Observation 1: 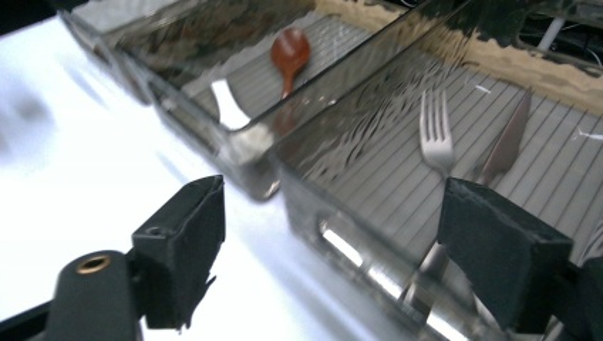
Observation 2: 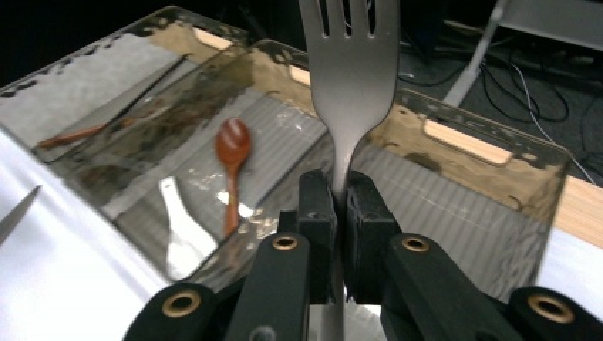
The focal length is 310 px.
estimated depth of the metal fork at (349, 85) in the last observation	9.2 cm
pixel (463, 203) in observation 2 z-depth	30.7 cm
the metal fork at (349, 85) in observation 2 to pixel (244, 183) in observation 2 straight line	25.6 cm
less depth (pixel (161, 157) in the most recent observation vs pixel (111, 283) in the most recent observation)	pixel (111, 283) in the most recent observation
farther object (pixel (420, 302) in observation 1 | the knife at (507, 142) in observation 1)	the knife at (507, 142) in observation 1
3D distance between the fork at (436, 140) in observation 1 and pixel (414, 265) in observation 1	15.4 cm
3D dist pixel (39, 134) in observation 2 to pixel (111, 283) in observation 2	23.8 cm
